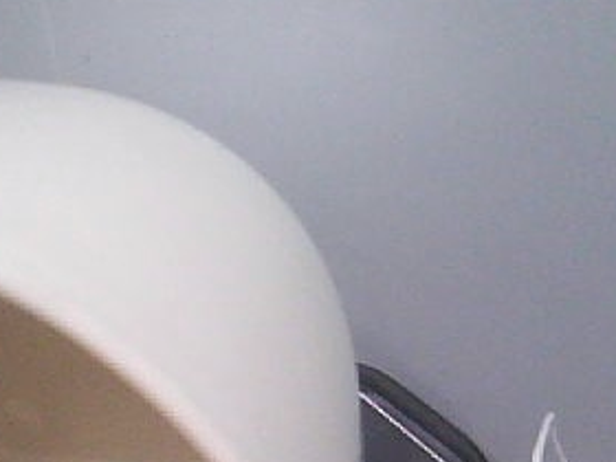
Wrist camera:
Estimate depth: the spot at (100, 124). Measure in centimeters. about 13.7 centimeters
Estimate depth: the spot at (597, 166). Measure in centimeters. about 110.5 centimeters
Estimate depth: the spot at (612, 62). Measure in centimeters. about 115.3 centimeters
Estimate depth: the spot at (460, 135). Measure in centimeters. about 109.8 centimeters
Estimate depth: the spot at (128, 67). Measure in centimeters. about 108.0 centimeters
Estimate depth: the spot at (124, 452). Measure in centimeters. about 18.8 centimeters
